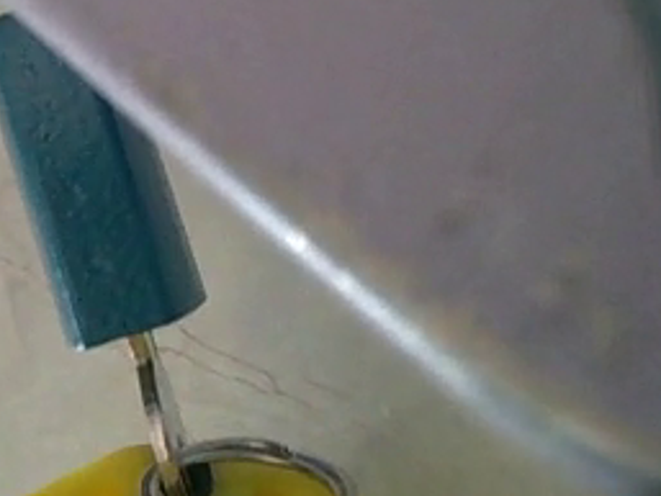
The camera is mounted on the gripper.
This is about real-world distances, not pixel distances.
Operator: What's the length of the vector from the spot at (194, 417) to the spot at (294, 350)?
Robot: 1.6 cm
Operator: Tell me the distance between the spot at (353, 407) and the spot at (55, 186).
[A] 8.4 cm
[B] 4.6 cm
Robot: [B] 4.6 cm
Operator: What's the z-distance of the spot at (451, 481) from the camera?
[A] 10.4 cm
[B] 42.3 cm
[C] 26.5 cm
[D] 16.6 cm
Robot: [A] 10.4 cm
